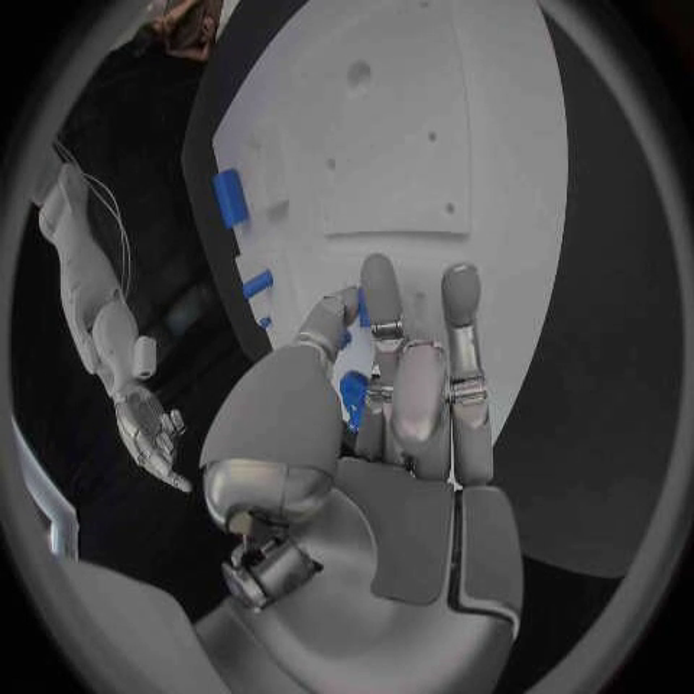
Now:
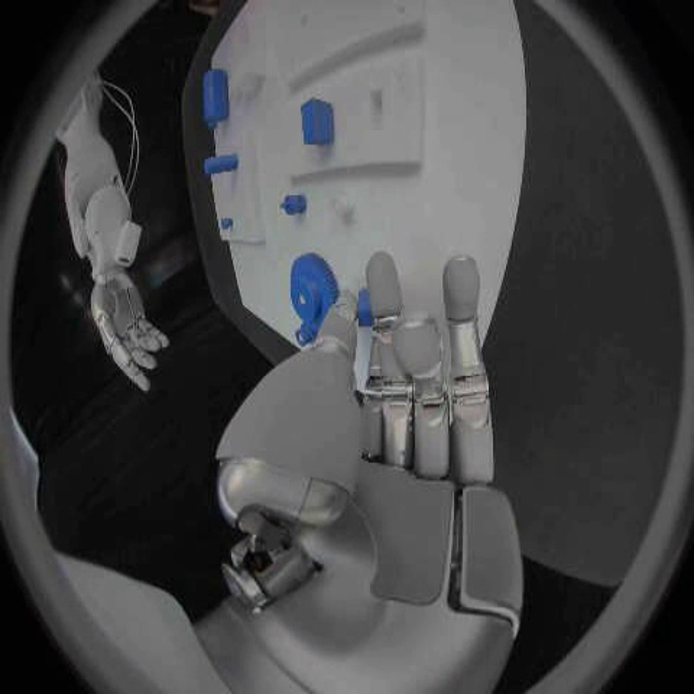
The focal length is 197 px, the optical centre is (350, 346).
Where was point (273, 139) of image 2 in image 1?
[309, 269]
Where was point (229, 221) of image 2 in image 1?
[267, 321]
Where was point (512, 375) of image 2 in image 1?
[513, 461]
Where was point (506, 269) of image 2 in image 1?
[511, 411]
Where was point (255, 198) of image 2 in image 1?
[295, 313]
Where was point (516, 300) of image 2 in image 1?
[516, 426]
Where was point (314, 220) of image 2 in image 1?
[360, 351]
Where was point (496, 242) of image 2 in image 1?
[505, 401]
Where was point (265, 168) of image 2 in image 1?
[302, 289]
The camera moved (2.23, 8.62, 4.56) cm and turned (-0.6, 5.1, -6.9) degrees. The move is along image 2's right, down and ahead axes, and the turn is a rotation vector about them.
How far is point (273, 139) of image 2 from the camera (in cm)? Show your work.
In image 1: (309, 269)
Lens distortion: too large to triangulate
Estimated depth ≈ 13.6 cm
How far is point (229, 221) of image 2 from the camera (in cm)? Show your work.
In image 1: (267, 321)
Lens distortion: too large to triangulate
Estimated depth ≈ 21.6 cm
